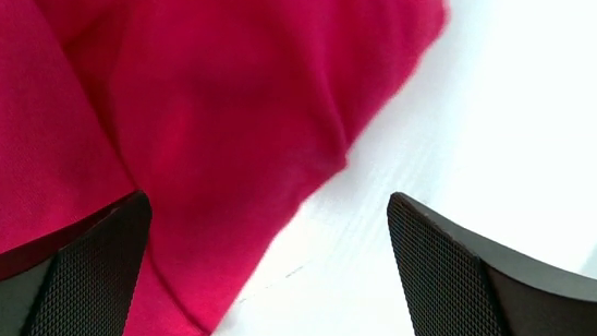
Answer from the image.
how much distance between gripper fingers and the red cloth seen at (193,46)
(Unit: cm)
5.8 centimetres
